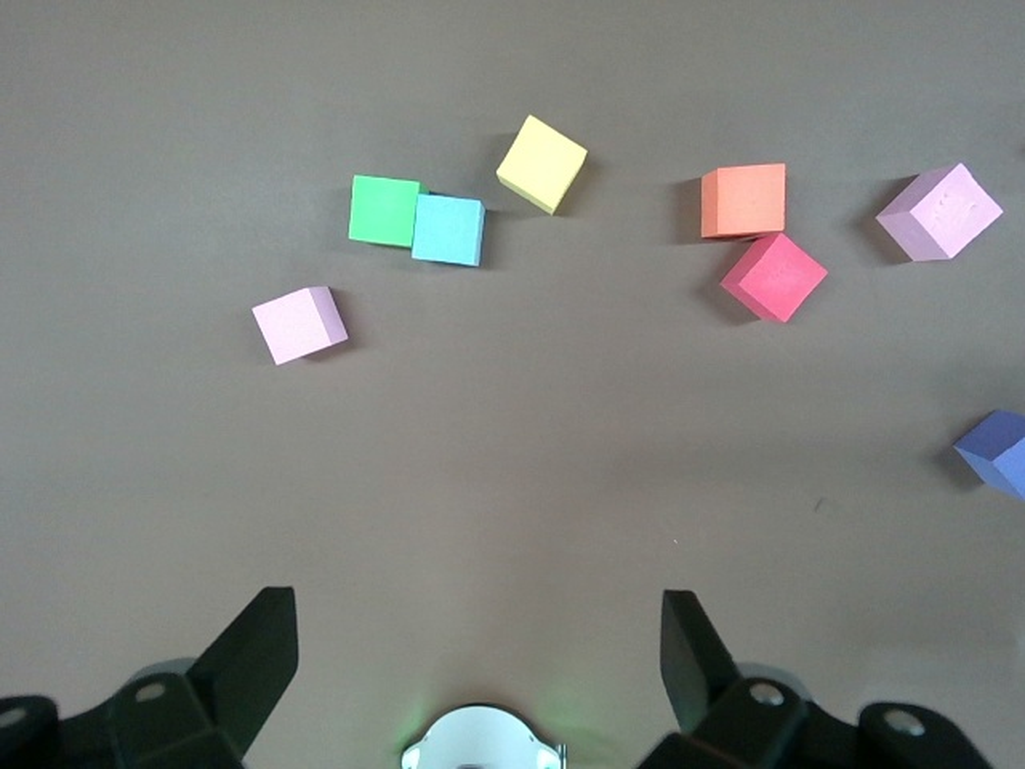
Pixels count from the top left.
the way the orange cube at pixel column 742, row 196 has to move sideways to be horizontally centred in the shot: left.
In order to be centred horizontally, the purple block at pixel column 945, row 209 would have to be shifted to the left.
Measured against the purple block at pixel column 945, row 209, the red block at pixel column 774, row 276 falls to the left in the image.
